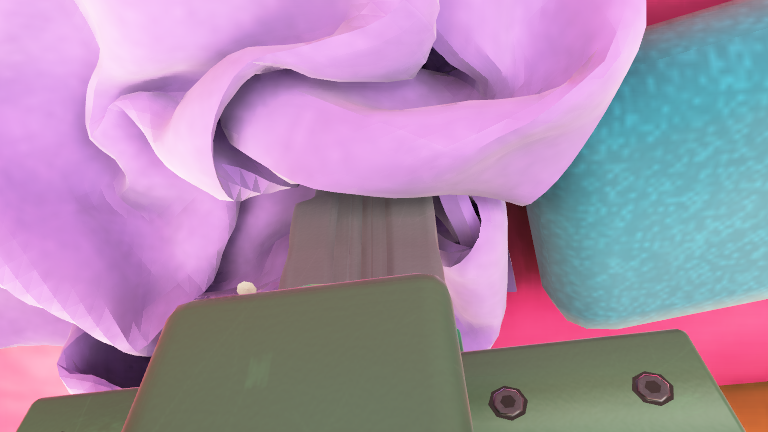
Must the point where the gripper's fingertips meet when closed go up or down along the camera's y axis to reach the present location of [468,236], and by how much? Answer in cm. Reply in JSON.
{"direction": "down", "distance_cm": 1.8}

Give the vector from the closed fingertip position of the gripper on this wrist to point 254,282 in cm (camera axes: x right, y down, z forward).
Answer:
(-3.7, 3.3, 0.9)

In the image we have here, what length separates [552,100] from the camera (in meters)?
0.095

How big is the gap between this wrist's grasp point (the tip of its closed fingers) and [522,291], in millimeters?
76

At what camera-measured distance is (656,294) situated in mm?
144

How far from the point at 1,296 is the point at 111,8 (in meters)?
0.140

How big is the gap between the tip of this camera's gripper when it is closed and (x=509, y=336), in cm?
9.5

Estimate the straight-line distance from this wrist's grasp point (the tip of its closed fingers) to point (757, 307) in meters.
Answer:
0.158

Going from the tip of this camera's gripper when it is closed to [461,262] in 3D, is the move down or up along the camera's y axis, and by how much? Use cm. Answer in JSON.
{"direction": "down", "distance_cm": 2.4}

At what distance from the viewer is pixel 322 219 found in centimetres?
11.9

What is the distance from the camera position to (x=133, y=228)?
0.155 metres

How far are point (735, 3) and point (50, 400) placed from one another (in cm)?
15.4

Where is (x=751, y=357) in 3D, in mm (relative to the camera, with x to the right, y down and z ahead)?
(151, 58, 217)

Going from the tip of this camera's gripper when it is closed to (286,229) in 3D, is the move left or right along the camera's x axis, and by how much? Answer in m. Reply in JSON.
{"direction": "left", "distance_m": 0.027}

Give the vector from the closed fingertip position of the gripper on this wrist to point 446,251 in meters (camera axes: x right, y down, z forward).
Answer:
(0.021, 0.022, -0.016)

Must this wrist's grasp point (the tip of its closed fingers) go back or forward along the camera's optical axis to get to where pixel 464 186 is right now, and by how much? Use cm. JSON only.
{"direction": "back", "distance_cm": 4.7}

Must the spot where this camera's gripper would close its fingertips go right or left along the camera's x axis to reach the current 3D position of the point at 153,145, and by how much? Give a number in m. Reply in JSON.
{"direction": "left", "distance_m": 0.050}

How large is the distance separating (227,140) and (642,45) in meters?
0.099

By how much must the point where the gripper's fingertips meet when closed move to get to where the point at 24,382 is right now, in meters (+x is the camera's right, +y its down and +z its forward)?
(-0.150, 0.084, 0.068)

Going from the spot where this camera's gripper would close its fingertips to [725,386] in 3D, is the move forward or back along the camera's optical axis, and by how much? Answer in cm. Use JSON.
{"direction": "forward", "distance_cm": 7.0}
